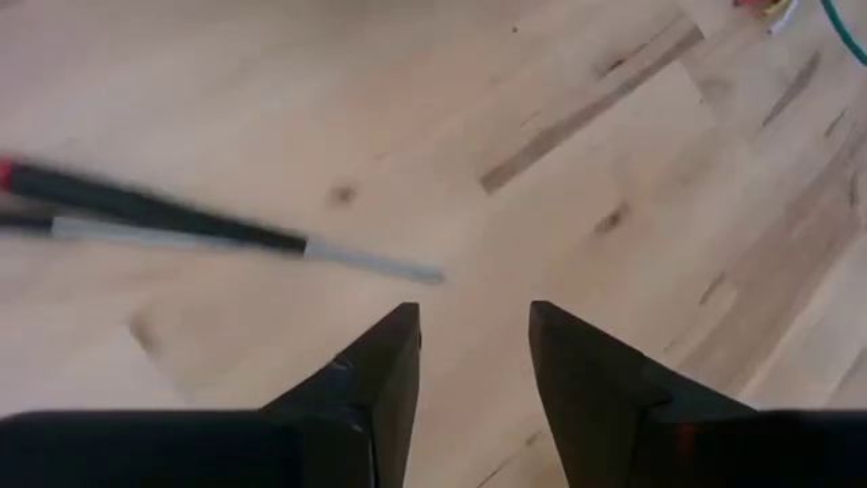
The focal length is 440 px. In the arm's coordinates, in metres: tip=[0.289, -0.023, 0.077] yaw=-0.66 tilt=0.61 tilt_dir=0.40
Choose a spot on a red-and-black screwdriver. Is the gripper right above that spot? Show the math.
Red-and-black screwdriver: pixel (149, 208)
Spot straight below the gripper: (396, 325)
Offset right in the picture ≈ -0.098 m
Offset up in the picture ≈ 0.045 m
Picture right, in the arm's axes = (cos(yaw), sin(yaw)) = (cos(-0.66), sin(-0.66)) = (0.790, -0.613)
Picture up, in the arm's axes = (-sin(yaw), cos(yaw)) = (0.613, 0.790)
Move = offset right × picture right + offset up × picture up = -0.098 × (0.790, -0.613) + 0.045 × (0.613, 0.790) = (-0.050, 0.096) m
Target = tip + move = (0.289, -0.023) + (-0.050, 0.096) = (0.239, 0.073) m
Distance to move = √((-0.050)² + 0.096²) = 0.108 m
Lined up (within 0.02 m)? 0.108 ≥ 0.02, so no
